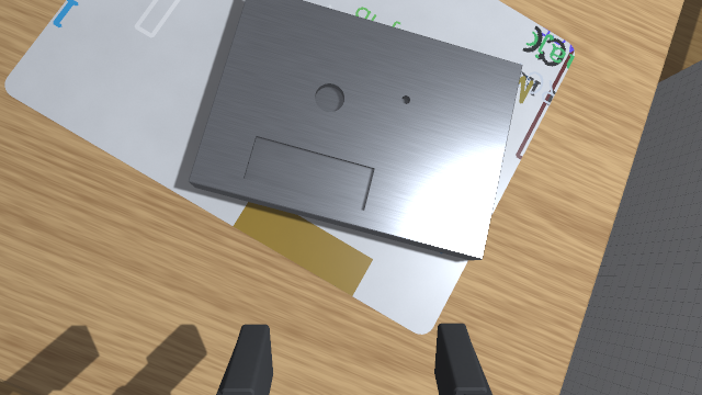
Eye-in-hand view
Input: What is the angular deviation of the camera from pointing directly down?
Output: around 11 deg
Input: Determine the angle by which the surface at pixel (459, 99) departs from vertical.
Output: around 90 deg
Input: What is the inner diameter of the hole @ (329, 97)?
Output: around 2 centimeters
